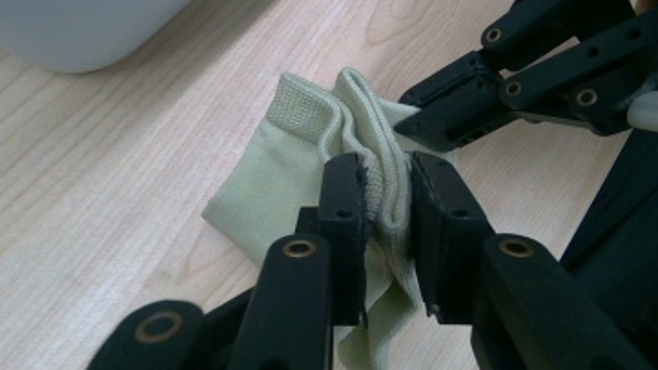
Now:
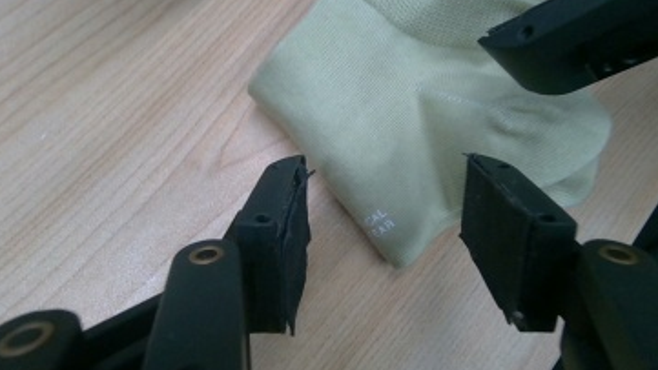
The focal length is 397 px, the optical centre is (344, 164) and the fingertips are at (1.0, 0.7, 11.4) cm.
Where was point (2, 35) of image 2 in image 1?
out of view
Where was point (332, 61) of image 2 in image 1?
[269, 195]
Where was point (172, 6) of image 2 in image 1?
[130, 125]
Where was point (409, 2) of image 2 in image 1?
[329, 128]
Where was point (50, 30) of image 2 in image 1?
[16, 158]
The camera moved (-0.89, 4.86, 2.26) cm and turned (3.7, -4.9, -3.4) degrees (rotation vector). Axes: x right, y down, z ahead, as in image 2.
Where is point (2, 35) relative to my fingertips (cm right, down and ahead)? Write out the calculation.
In image 1: out of view, so can't triangulate
Depth ≈ 13.7 cm
Right of the camera = (x - centre x) * depth / focal length = (2 - 344) * 13.7 / 397 = -11.8 cm
Down from the camera = (y - centre y) * depth / focal length = (35 - 164) * 13.7 / 397 = -4.5 cm
Offset = (right, down, depth) - fingertips = (-11.8, -4.5, 13.7) - (1.0, 0.7, 11.4) = (-12.8, -5.2, 2.3) cm
Would closing now pinch that exact spot? no
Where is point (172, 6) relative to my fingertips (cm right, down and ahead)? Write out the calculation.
In image 1: (130, 125)
Lens distortion: small
Corrected for the turn = (130, 125) rotated by (-3.7, 4.9, 3.4) degrees = (175, 141)
Disparity in y = 141 - 6 = 135 px
Pixels from centre = 141 - 164 = -23 px
Depth = (focal length * move down - pixels from centre * move ahead) / disparity = (397 * 4.86 - (-23) * 2.26) / 135 = (1929.42 - (-51.98)) / 135 = 1981.4 / 135 = 14.7 cm
Right of the camera = (x - centre x) * depth / focal length = (172 - 344) * 14.7 / 397 = -6.4 cm
Down from the camera = (y - centre y) * depth / focal length = (6 - 164) * 14.7 / 397 = -5.9 cm
Offset = (right, down, depth) - fingertips = (-6.4, -5.9, 14.7) - (1.0, 0.7, 11.4) = (-7.4, -6.6, 3.3) cm
Would closing now pinch that exact spot? no
